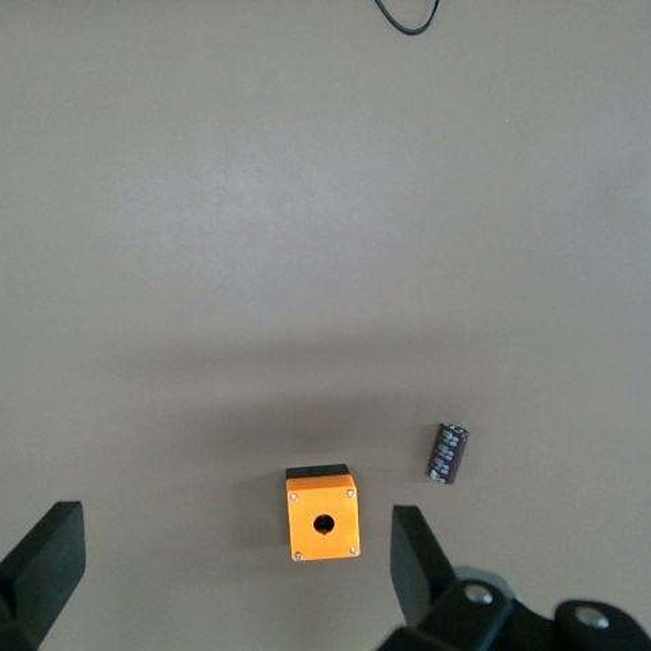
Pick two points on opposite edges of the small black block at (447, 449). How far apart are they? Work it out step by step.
Physical span ~ 6.7 cm
Opposite edges: (437, 482), (456, 424)
Span in the image = sqrt((456 - 437)**2 + (482 - 424)**2) = 61 px
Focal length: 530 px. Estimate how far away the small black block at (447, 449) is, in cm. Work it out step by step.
Distance = focal length * physical span / span in the image = 530 * 6.7 / 61 = 58.2 cm
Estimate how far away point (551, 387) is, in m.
0.595
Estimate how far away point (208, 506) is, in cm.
60.5
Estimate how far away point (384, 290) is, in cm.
57.8
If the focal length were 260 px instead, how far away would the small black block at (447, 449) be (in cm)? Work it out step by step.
Distance = focal length * physical span / span in the image = 260 * 6.7 / 61 = 28.6 cm
